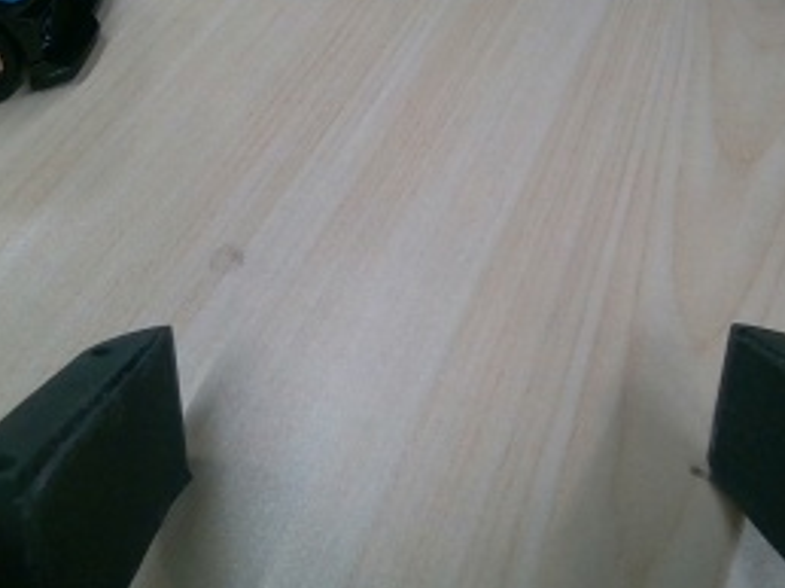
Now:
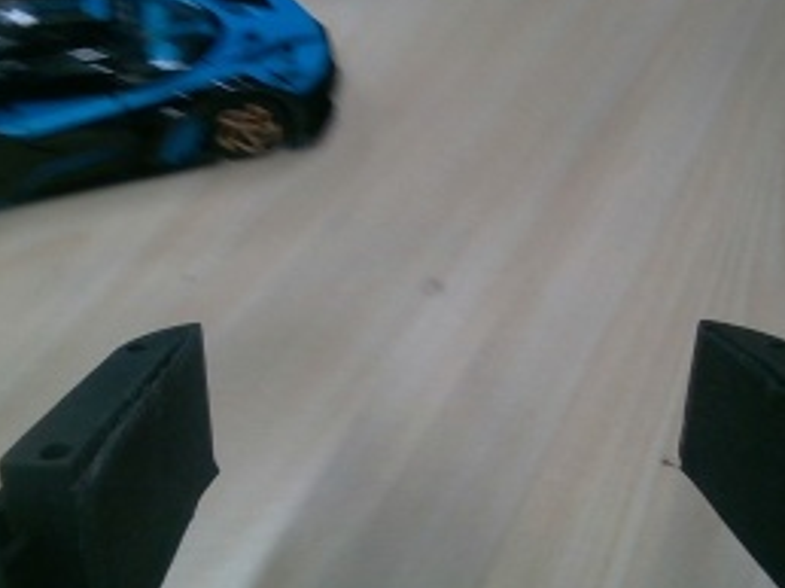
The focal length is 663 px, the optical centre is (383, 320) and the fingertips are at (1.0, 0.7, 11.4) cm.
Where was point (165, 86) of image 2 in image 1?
out of view
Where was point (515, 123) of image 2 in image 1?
[350, 18]
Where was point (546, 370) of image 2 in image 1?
[391, 359]
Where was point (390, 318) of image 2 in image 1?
[167, 312]
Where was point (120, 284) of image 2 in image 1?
out of view
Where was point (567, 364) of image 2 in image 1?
[422, 346]
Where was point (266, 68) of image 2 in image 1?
out of view
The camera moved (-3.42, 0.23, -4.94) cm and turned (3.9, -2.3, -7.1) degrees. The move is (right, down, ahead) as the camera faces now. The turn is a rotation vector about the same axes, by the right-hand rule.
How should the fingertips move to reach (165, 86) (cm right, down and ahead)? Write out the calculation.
Match in image 1: out of view, so can't triangulate
Estimated depth ~ 16.9 cm
Right of the camera = (x - centre x) * depth / focal length = (165 - 383) * 16.9 / 663 = -5.6 cm
Down from the camera = (y - centre y) * depth / focal length = (86 - 320) * 16.9 / 663 = -6.0 cm
From the fingertips = (right, down, depth) - fingertips = (-5.6, -6.0, 16.9) - (1.0, 0.7, 11.4) = (-6.6, -6.7, 5.5) cm
If I closed now, would that point be between the fingertips? no
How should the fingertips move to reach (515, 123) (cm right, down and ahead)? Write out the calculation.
Match in image 1: (350, 18)
Lens distortion: small
With the camera's turn undone = (350, 18) rotated by (-3.9, 2.3, 7.1) degrees = (411, 71)
Disparity in x = 411 - 515 = -104 px
Pixels from centre = 411 - 383 = 28 px
Depth = (focal length * move right - pixels from centre * move ahead) / disparity = (663 * (-3.42) - 28 * (-4.94)) / (-104) = (-2267.46 - (-138.32)) / (-104) = -2129.14 / (-104) = 20.5 cm
Right of the camera = (x - centre x) * depth / focal length = (515 - 383) * 20.5 / 663 = 4.1 cm
Down from the camera = (y - centre y) * depth / focal length = (123 - 320) * 20.5 / 663 = -6.1 cm
From the fingertips = (right, down, depth) - fingertips = (4.1, -6.1, 20.5) - (1.0, 0.7, 11.4) = (3.1, -6.8, 9.1) cm
If I closed now, would that point be between the fingertips? no
